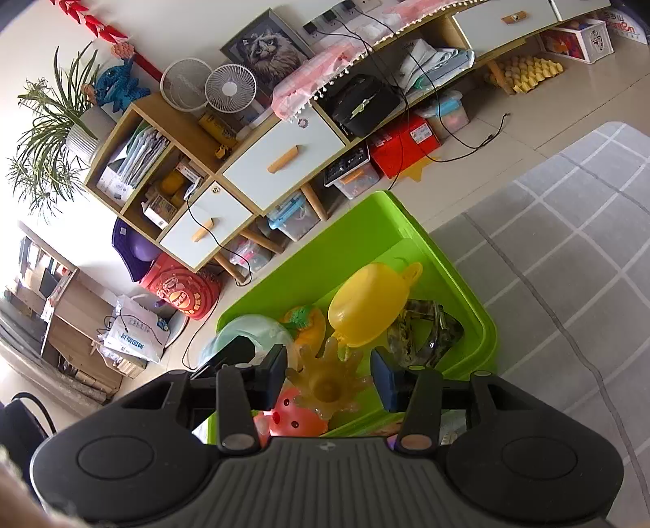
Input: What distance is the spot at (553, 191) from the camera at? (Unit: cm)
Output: It's roughly 21.8 cm from the lens.
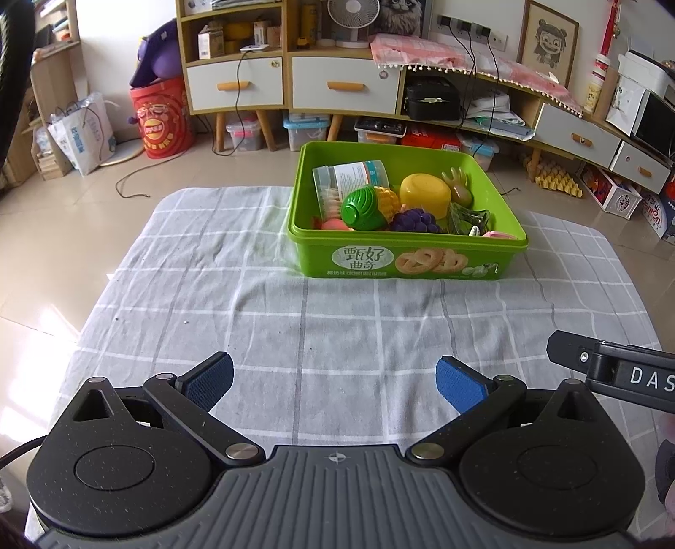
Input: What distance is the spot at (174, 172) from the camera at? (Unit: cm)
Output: It's roughly 105.7 cm from the lens.
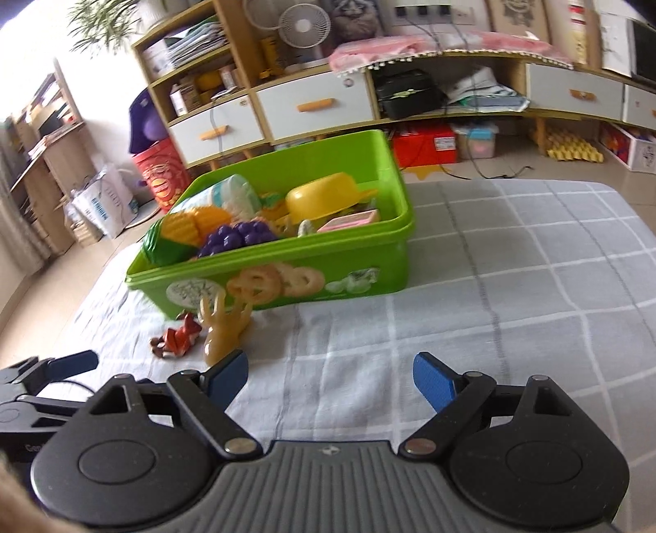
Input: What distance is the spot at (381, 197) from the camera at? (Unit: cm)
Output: It's roughly 28.5 cm from the lens.
